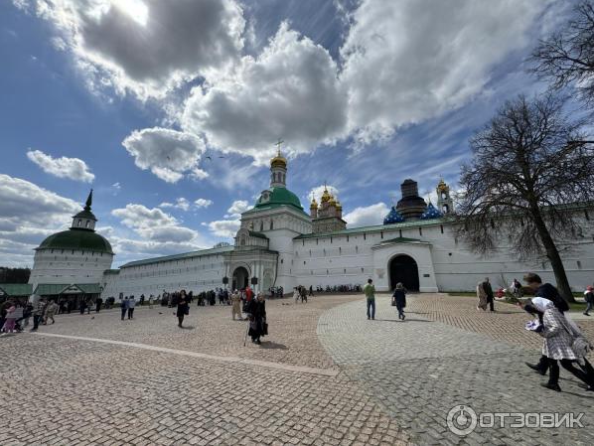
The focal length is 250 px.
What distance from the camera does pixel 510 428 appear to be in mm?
3108

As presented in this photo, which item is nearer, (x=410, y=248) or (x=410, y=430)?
(x=410, y=430)

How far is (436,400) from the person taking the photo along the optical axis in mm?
3807

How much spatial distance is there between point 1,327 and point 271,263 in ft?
92.1

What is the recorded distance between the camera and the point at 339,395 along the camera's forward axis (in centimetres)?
411

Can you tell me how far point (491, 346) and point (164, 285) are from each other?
51681 mm

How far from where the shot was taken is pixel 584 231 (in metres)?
24.3

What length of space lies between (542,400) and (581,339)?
113 cm

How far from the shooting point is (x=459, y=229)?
1692 cm

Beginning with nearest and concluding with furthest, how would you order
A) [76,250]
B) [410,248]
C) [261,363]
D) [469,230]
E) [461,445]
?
[461,445], [261,363], [469,230], [410,248], [76,250]

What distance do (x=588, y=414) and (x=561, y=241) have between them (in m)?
30.3

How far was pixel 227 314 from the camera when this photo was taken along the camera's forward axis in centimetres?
1645

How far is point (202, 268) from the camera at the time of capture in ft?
143

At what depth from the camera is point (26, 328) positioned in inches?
563

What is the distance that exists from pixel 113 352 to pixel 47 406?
12.7ft

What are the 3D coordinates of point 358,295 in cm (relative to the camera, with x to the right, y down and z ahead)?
(646, 772, 2685)

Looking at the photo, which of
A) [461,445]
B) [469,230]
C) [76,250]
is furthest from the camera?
[76,250]

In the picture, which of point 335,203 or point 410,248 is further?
point 335,203

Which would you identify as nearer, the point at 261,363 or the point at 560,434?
the point at 560,434

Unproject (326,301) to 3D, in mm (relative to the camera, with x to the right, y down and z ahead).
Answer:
(2538, 6839, 21986)

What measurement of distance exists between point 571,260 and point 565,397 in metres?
31.0

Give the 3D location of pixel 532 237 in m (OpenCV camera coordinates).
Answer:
(13.92, 0.91, 14.97)

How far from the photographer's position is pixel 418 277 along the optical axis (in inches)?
1178
